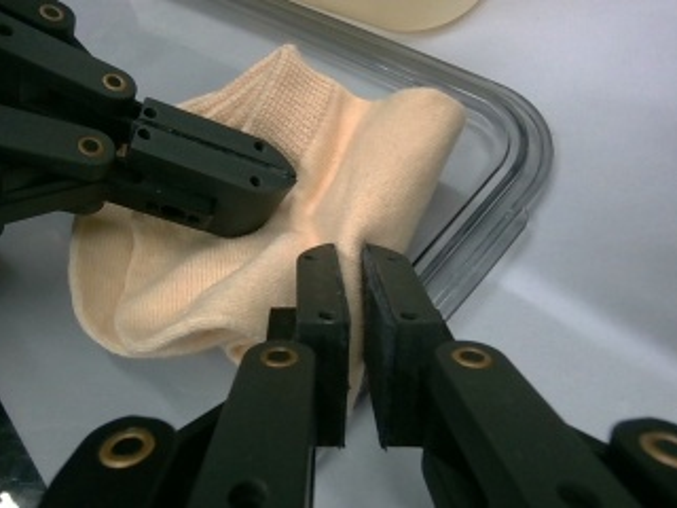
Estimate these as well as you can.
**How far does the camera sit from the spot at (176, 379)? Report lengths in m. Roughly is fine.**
0.12 m

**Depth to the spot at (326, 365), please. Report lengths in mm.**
63 mm

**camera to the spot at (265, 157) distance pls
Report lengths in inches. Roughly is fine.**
4 in

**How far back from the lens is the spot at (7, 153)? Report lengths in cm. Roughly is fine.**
8 cm

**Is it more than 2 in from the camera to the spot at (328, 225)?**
yes

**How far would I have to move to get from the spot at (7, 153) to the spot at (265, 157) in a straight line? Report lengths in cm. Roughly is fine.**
5 cm

